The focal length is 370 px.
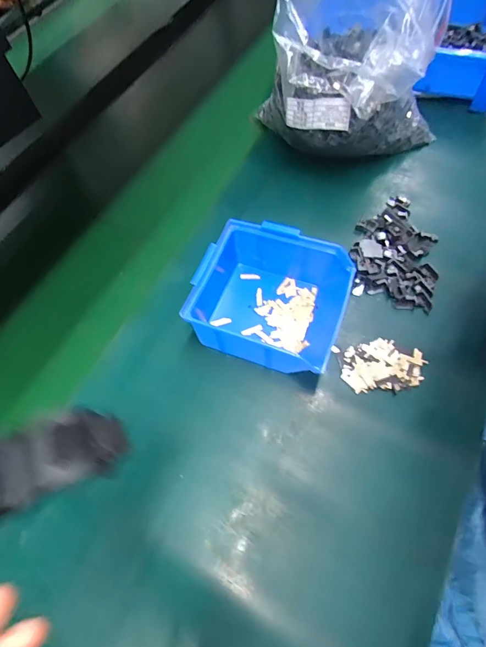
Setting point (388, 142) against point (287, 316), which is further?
point (388, 142)

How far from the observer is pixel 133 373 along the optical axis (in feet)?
1.255

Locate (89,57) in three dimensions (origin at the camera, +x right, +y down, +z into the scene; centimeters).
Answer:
(-61.7, -107.0, 148.8)

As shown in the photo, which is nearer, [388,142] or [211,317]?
[211,317]

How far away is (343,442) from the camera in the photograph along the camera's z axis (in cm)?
33.5

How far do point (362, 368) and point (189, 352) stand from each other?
17.3 centimetres

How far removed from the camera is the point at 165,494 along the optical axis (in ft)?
1.074

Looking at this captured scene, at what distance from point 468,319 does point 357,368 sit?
0.419ft

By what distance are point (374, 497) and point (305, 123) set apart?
1.301 ft

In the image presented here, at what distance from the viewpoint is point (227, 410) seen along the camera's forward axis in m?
0.354

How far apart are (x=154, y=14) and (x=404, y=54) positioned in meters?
1.359

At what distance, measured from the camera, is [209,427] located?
348 mm

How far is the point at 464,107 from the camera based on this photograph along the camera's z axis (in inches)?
20.17

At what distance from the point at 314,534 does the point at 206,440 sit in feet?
0.392

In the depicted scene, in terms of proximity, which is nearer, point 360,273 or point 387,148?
point 360,273

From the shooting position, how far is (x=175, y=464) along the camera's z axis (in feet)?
1.105

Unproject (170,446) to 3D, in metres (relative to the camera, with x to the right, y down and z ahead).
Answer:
(-0.068, 0.114, 0.344)

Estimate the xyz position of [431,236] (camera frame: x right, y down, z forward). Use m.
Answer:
(0.214, -0.098, 0.421)

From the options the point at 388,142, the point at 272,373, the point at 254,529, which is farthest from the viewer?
the point at 388,142

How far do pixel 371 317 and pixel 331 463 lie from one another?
0.155 m

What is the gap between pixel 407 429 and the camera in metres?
0.335

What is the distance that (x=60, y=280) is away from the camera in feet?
1.614

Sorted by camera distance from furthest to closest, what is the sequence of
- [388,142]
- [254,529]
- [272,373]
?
1. [388,142]
2. [272,373]
3. [254,529]
